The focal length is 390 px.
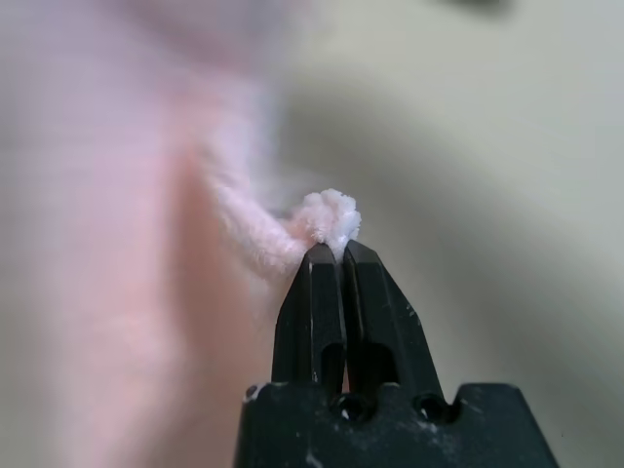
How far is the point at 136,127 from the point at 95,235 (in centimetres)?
7.4

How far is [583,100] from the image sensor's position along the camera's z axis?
0.30 m

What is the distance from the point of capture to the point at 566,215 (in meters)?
0.24

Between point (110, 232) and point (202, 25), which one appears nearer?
point (110, 232)

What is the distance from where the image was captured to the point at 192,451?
15.4cm

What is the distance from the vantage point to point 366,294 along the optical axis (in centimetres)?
10.4

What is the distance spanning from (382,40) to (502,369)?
0.816ft

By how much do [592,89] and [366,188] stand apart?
225 millimetres

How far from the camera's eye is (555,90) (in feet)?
0.98

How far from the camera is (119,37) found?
0.26 metres

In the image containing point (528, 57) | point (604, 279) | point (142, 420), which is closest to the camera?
point (142, 420)

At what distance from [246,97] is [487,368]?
21.1cm

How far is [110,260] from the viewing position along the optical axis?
0.19 meters

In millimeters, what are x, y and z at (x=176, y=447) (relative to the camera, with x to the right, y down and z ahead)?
(-54, 85, 154)

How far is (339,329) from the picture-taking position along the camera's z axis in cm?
9.3

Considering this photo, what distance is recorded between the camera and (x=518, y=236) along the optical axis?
0.23 m

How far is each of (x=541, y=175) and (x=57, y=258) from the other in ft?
0.94

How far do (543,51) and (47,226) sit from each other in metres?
0.38

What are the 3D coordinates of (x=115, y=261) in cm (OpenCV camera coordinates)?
(-9.6, 1.3, 18.9)

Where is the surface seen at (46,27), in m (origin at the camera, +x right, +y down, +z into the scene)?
(-0.179, -0.142, 0.260)

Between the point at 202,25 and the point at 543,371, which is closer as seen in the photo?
the point at 543,371

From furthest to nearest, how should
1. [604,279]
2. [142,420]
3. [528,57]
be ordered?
[528,57], [604,279], [142,420]

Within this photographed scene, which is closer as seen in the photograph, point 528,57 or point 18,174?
point 18,174
